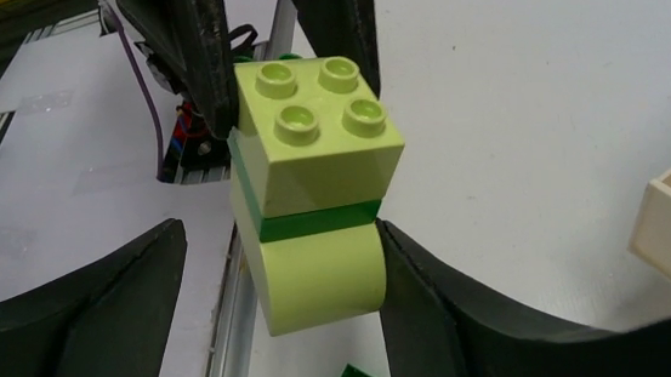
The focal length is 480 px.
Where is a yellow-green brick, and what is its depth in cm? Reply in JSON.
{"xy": [318, 140], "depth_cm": 10.3}
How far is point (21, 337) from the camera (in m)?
0.063
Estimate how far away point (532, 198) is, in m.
0.407
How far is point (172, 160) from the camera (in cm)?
59.6
